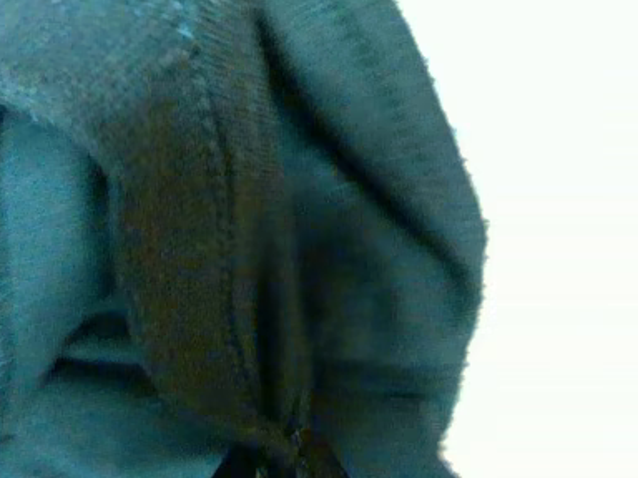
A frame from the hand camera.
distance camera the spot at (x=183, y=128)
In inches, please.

It's 4.2 inches away.

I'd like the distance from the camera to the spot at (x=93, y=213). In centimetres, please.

It's about 11.7 centimetres away.

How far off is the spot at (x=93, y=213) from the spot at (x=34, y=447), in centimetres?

My estimate is 5.9 centimetres.

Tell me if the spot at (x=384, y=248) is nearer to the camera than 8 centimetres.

no

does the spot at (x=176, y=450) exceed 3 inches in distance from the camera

yes

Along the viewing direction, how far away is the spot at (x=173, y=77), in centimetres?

Somewhere near 10.6 centimetres.

